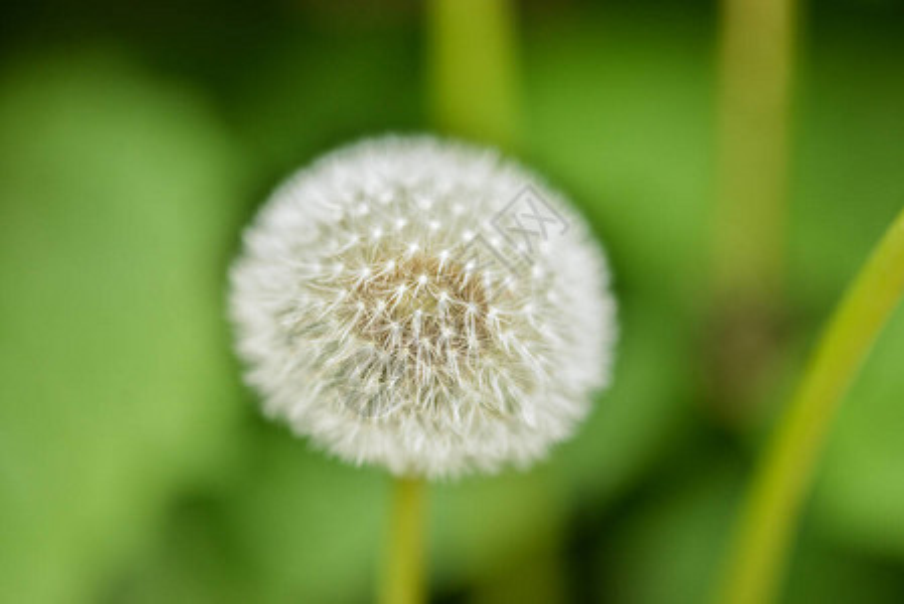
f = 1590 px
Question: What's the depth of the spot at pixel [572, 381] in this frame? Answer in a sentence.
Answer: The spot at pixel [572, 381] lies at roughly 0.185 meters from the camera.

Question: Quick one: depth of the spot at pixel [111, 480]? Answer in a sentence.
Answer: From the lens, the spot at pixel [111, 480] is about 0.226 meters away.

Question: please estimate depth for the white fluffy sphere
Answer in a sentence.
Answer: The picture puts the white fluffy sphere at a depth of 0.178 meters.

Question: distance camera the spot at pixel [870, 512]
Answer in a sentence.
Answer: Relative to the camera, the spot at pixel [870, 512] sits at a depth of 0.232 meters.

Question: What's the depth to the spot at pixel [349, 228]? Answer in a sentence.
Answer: From the viewpoint of this photo, the spot at pixel [349, 228] is 0.187 meters away.

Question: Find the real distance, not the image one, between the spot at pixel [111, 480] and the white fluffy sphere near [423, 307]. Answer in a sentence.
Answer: Measured point to point, the spot at pixel [111, 480] and the white fluffy sphere near [423, 307] are 0.070 meters apart.

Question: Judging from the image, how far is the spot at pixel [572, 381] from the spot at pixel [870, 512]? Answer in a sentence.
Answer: The spot at pixel [870, 512] lies at a distance from the spot at pixel [572, 381] of about 0.070 meters.

